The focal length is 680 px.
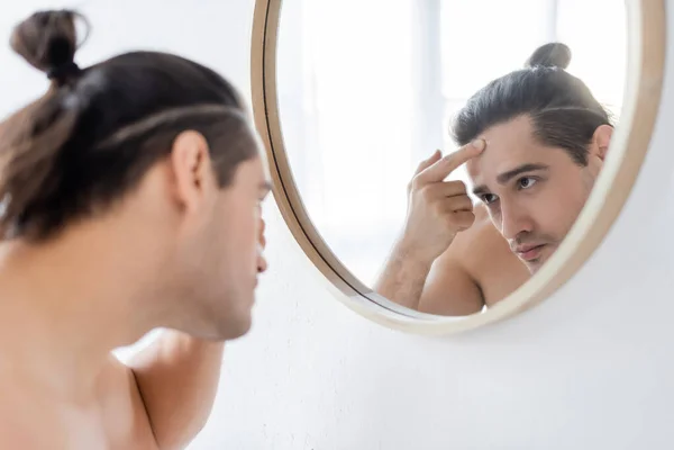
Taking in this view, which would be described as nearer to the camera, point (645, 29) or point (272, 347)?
point (645, 29)

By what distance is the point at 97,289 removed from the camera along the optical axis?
0.57 metres

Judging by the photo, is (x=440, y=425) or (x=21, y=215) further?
(x=440, y=425)

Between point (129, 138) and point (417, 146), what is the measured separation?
274mm

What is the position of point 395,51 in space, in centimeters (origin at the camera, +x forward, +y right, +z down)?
(69, 6, -18)

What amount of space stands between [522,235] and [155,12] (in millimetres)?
753

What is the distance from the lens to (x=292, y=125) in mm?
816

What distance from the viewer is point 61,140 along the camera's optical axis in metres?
0.55

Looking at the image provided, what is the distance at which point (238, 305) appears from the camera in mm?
613

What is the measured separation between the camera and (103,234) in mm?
559

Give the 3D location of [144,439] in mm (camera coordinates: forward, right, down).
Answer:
(750, -213, 236)

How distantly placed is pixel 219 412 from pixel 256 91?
19.0 inches

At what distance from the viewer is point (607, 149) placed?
1.71 feet

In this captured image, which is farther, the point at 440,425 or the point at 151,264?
the point at 440,425

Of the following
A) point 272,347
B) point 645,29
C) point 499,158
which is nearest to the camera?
point 645,29

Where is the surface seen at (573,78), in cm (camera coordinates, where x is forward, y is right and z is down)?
(54, 19, -12)

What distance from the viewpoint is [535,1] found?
0.56 meters

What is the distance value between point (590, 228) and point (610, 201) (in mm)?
25

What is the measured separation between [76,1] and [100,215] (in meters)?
0.82

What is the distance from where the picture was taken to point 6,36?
1271 mm

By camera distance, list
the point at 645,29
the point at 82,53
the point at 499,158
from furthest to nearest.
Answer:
the point at 82,53, the point at 499,158, the point at 645,29

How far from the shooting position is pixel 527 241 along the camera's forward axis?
23.0 inches

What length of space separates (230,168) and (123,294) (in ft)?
0.46
